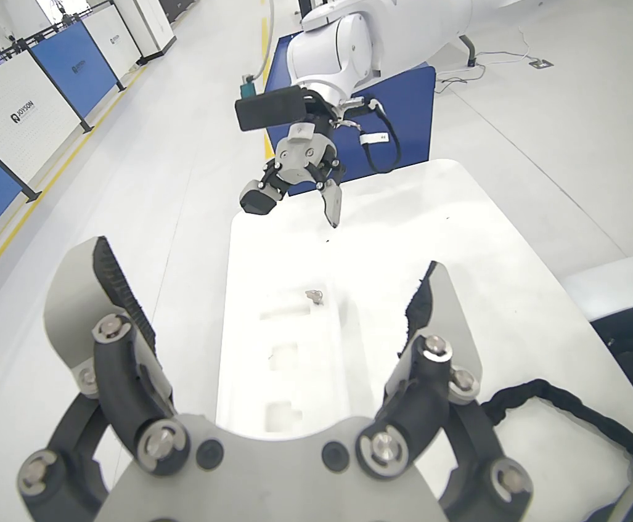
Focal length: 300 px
whats closer to the camera pixel (x=40, y=51) or pixel (x=521, y=145)
Reply in plain English. Answer: For pixel (x=40, y=51) versus pixel (x=521, y=145), closer to the camera is pixel (x=521, y=145).
If I'm looking through this camera, how far away is the key at pixel (x=315, y=295)? I need it in cm. Reply in plain English. Answer: Looking through the camera, the key at pixel (x=315, y=295) is about 55 cm away.
In three-dimensional space, how far apart are the key at pixel (x=315, y=295) and pixel (x=151, y=21)? I need it in cm. Reply in plain English. Answer: The segment joining the key at pixel (x=315, y=295) and pixel (x=151, y=21) has a length of 647 cm.
Say whether pixel (x=151, y=21) sits closer to the lens than pixel (x=315, y=172) does. True or false? Answer: False
How far do you reckon pixel (x=275, y=228) is from pixel (x=521, y=145)? I need it in cm. Reply in plain English. Answer: The direct distance between pixel (x=275, y=228) and pixel (x=521, y=145) works out to 164 cm.
